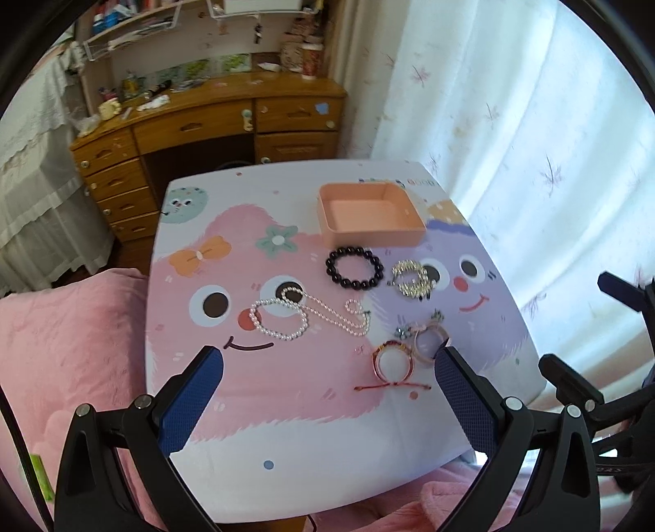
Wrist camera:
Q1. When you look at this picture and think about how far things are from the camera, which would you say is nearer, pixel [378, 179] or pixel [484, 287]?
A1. pixel [484, 287]

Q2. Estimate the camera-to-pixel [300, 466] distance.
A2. ~24.7 centimetres

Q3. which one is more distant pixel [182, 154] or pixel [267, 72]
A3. pixel [182, 154]

